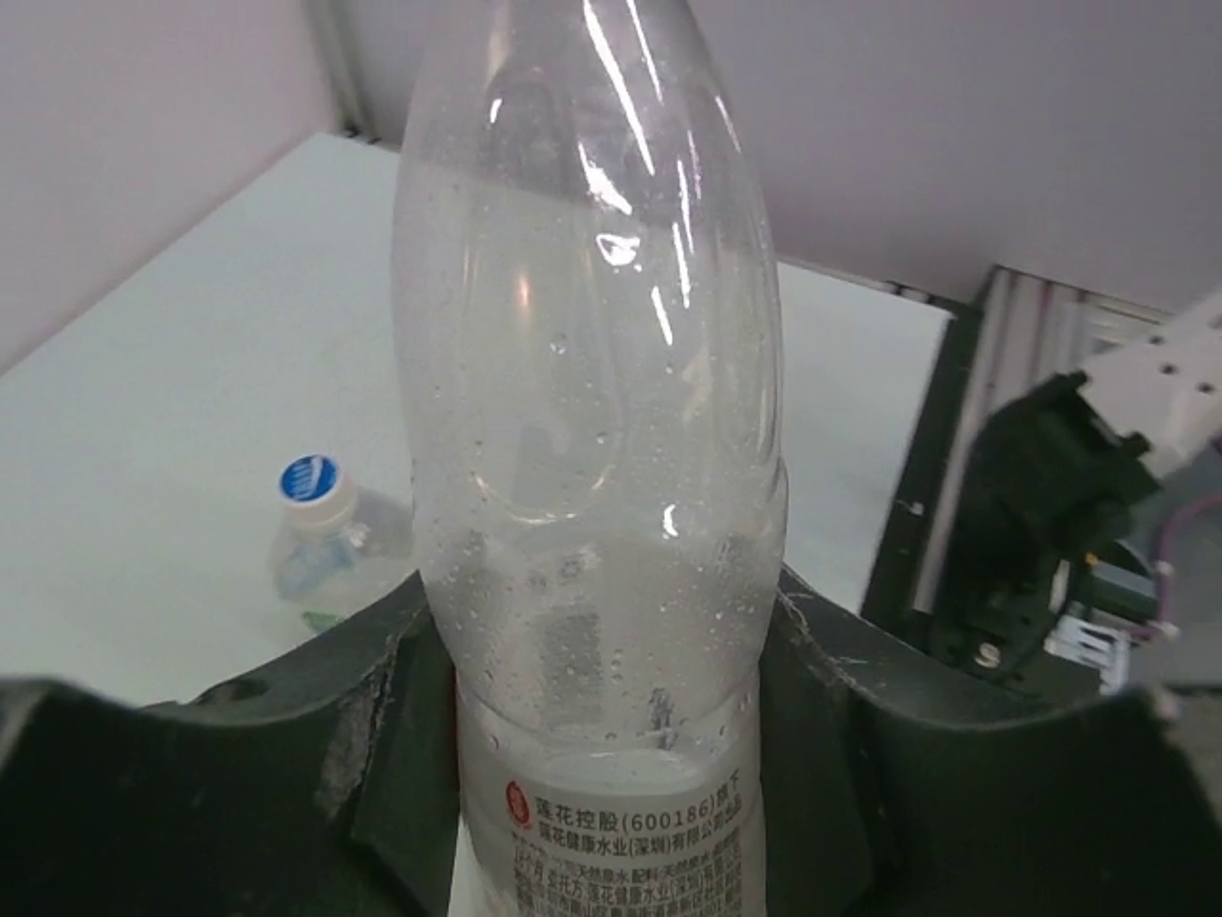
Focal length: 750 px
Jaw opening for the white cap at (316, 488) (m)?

0.028 meters

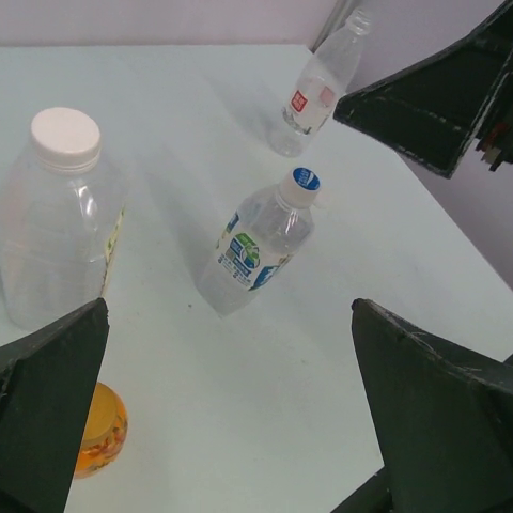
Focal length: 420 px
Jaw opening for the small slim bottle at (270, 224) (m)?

0.064 meters

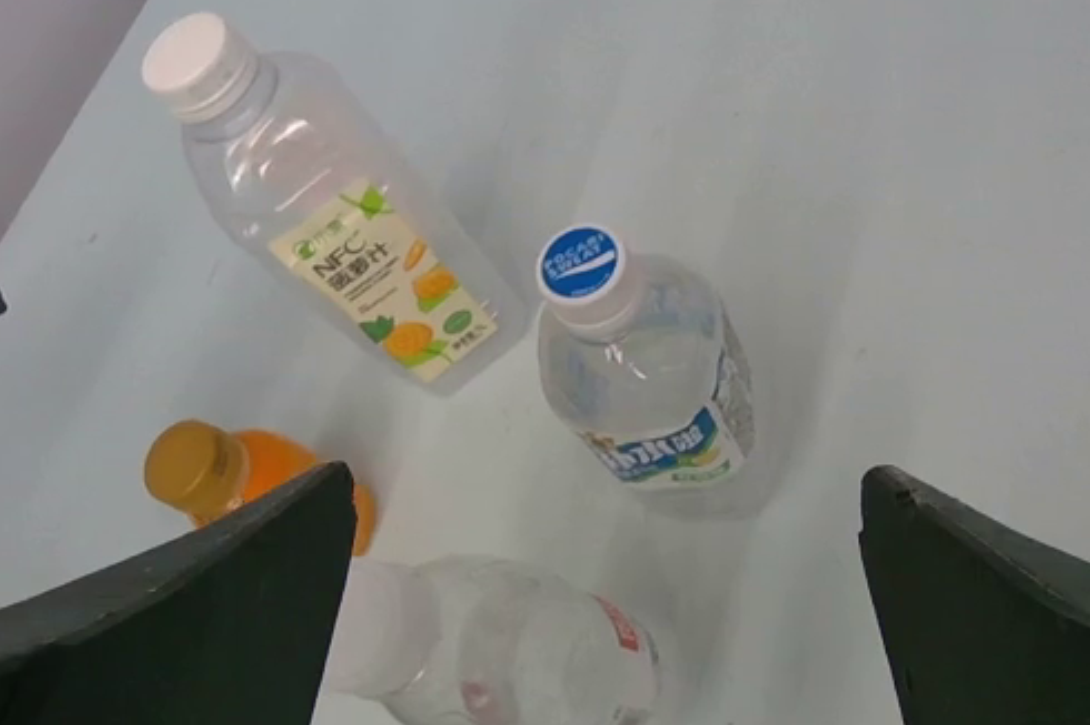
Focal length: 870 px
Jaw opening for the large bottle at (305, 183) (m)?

0.074 meters

